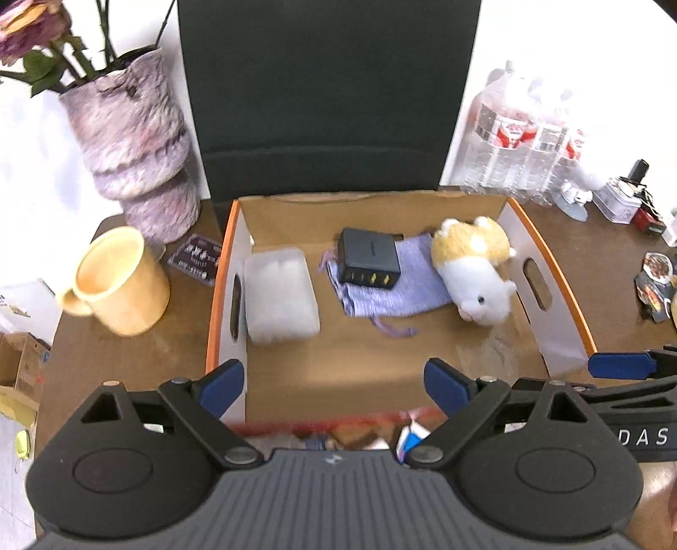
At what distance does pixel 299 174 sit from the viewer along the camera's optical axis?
0.303 m

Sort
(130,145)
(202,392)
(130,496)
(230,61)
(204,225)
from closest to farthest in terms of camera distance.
1. (130,496)
2. (202,392)
3. (230,61)
4. (130,145)
5. (204,225)

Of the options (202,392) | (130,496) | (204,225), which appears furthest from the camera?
(204,225)

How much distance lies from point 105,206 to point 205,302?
298mm

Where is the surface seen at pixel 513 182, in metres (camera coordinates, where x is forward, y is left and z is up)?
(0.439, -0.290, 0.168)

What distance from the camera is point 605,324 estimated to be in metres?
0.310

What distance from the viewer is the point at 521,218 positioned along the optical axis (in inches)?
12.57

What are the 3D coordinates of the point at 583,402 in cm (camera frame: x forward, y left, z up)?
(6.7, -7.3, -3.4)

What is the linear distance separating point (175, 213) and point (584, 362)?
1.555 feet

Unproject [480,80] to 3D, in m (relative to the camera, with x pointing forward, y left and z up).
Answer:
(0.322, -0.191, 0.271)

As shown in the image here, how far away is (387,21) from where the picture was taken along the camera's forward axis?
0.183 m

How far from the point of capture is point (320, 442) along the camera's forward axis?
0.224 meters

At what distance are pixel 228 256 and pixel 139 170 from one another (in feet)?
0.468

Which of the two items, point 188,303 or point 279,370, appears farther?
point 188,303

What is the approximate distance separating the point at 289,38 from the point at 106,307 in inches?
11.34

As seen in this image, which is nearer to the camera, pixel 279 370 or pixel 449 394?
pixel 449 394

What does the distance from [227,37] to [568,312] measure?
1.286 ft

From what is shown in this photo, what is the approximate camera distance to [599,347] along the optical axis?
0.952 feet

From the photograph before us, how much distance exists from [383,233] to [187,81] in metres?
0.249

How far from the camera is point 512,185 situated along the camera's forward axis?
44.5 centimetres

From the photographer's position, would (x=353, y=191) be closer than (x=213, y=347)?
No

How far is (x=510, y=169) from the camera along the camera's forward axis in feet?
1.324

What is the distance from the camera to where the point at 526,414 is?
0.079 meters
